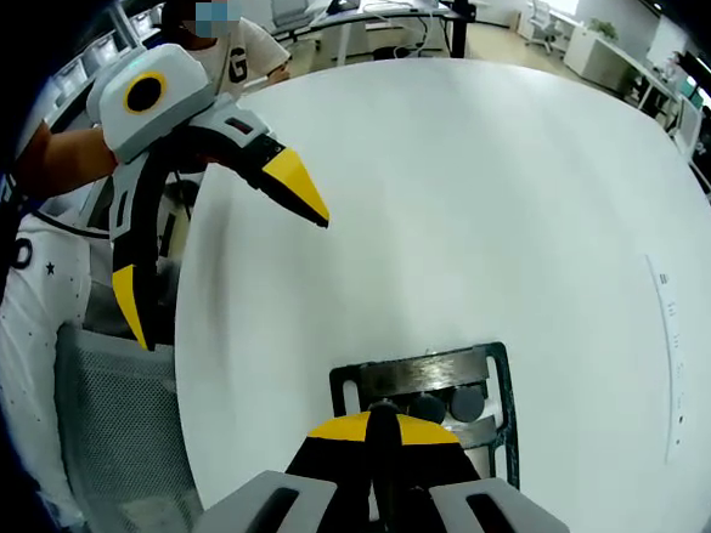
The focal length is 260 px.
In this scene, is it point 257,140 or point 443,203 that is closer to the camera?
point 257,140

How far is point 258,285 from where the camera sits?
229 mm

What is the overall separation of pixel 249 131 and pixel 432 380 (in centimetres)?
18.5

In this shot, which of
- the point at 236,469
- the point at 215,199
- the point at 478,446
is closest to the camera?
the point at 478,446

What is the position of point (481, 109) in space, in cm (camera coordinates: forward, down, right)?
(28.1, -22.7, 16.9)

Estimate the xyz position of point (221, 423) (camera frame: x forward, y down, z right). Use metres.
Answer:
(0.185, 0.142, -0.130)

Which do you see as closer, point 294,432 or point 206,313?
point 294,432

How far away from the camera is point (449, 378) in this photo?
0.132 metres

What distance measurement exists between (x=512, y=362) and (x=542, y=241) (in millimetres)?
120

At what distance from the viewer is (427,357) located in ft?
0.467

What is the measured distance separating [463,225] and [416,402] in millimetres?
162

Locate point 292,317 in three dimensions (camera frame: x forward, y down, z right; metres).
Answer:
(0.211, 0.043, -0.054)

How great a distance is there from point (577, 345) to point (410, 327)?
6.18 inches

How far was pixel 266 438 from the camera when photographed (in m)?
0.174

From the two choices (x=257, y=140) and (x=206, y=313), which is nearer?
(x=257, y=140)

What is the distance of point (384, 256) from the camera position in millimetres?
218

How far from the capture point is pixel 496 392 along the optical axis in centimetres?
15.7

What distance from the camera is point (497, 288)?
0.621ft

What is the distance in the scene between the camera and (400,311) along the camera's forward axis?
0.197 metres

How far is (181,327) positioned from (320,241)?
181mm

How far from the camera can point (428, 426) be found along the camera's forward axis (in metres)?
0.086

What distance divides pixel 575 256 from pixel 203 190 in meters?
0.454

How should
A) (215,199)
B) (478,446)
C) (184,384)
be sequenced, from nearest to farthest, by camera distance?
(478,446)
(184,384)
(215,199)
